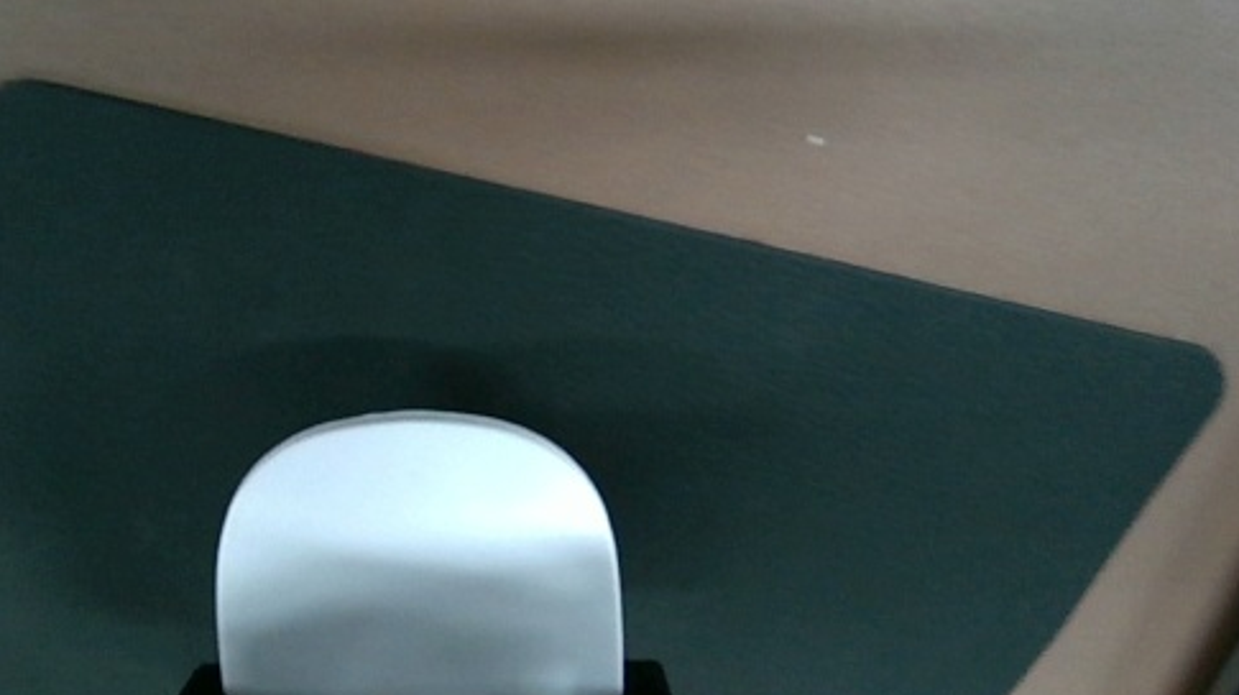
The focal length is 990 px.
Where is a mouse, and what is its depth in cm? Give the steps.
Position in the image: (420, 576)
Edges: (223, 673), (622, 673)
Span in the image = 622 − 223 = 399 px
Actual span ≈ 5.9 cm
Depth = focal length × actual span / span in the image = 990 × 5.9 / 399 = 14.6 cm
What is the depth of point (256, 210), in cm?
15.2
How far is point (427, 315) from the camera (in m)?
0.16
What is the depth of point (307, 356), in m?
0.16
